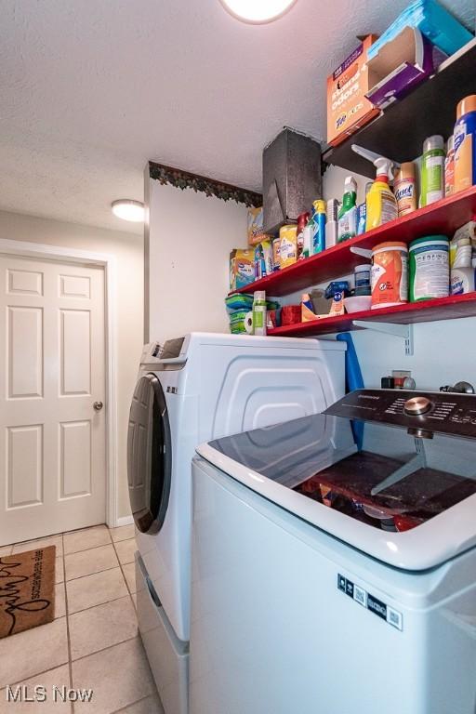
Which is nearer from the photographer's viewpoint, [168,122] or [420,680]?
[420,680]

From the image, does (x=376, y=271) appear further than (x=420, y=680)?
Yes

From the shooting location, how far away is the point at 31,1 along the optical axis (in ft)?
3.47

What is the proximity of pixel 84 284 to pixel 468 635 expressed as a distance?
10.2ft

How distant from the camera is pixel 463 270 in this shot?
98 centimetres

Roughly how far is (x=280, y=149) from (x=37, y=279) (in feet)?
7.14

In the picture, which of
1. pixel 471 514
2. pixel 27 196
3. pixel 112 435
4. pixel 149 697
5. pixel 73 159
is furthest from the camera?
pixel 112 435

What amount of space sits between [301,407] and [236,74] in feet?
4.49

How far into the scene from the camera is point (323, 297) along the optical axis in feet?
4.93

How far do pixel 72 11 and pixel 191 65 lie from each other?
41cm

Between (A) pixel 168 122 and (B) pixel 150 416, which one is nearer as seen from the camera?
(B) pixel 150 416

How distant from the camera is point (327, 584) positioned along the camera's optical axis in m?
0.53

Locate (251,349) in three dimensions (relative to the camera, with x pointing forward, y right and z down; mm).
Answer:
(1271, 51, -30)

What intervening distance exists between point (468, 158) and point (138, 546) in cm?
188

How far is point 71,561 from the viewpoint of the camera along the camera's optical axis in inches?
93.5

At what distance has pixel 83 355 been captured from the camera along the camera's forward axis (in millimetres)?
2898

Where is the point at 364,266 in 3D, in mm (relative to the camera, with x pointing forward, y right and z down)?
(1306, 496, -355)

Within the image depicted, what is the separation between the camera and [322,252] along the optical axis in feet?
4.39

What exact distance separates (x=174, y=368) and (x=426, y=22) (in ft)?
4.18

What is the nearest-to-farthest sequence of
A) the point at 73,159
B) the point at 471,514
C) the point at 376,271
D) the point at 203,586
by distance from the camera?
1. the point at 471,514
2. the point at 203,586
3. the point at 376,271
4. the point at 73,159

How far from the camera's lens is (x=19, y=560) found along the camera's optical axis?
2.38m

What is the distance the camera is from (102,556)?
2441mm

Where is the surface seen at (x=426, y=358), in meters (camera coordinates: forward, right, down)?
(1.30, 0.73, 0.01)
